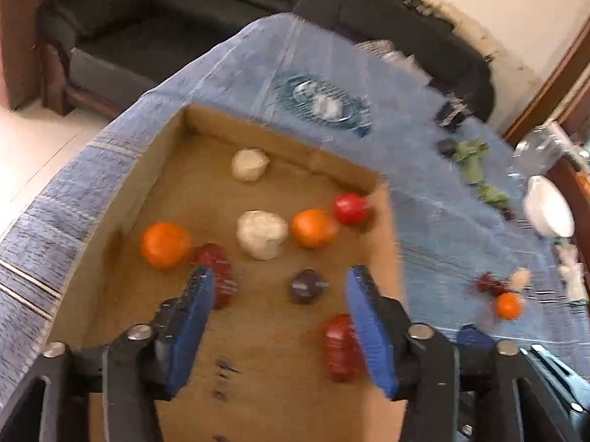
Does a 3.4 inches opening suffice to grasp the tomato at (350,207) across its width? yep
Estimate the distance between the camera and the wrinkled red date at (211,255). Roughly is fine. roughly 7 inches
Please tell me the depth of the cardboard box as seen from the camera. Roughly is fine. roughly 6 inches
